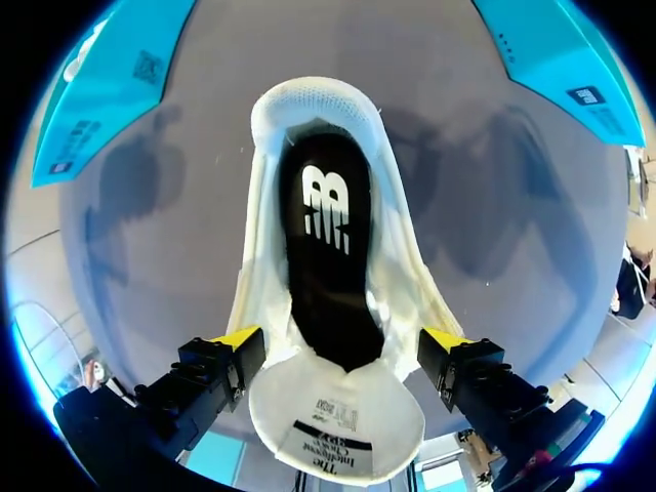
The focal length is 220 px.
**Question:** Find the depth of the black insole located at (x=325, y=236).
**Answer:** 14.3 cm

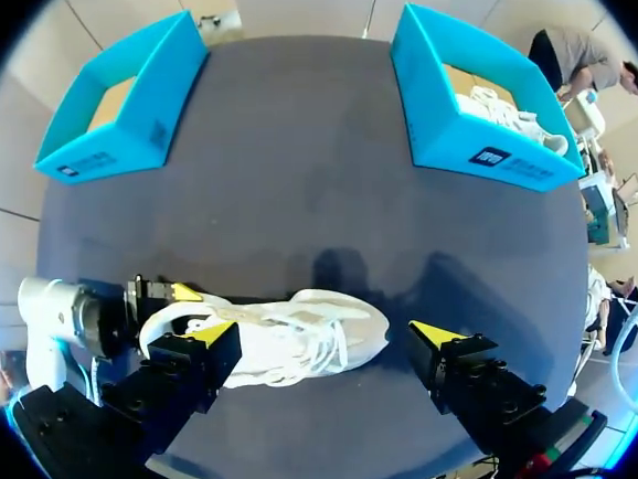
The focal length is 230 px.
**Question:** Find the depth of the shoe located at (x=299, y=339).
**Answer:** 20.5 cm

